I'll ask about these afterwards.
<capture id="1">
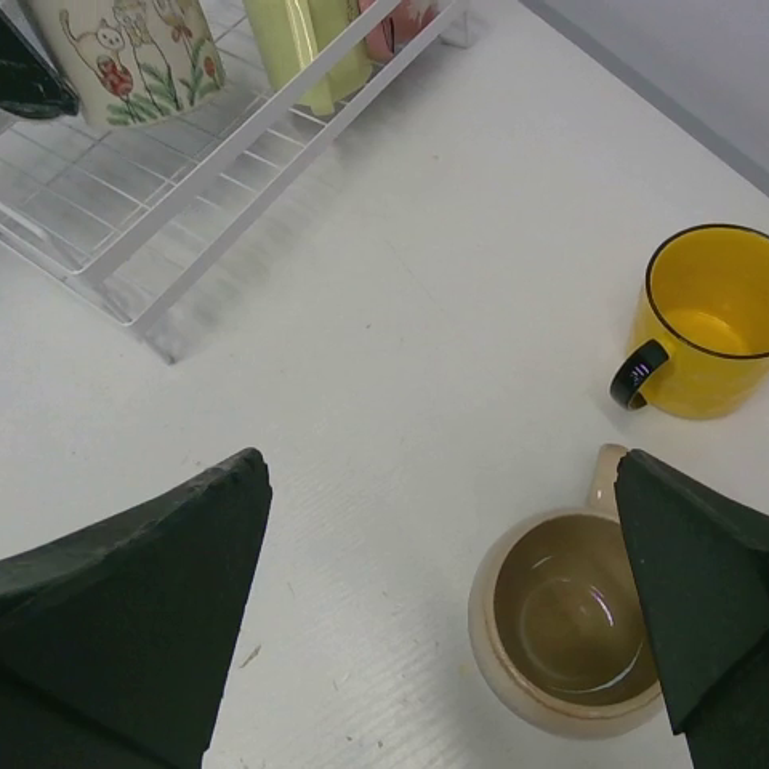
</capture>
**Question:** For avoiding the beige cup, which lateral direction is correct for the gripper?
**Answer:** left

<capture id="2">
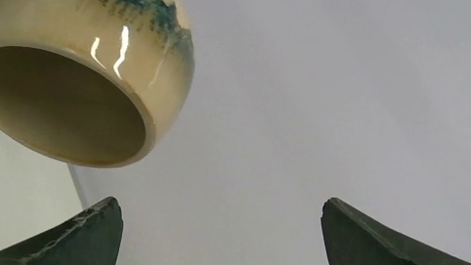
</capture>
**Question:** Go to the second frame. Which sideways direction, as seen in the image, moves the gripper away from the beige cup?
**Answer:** right

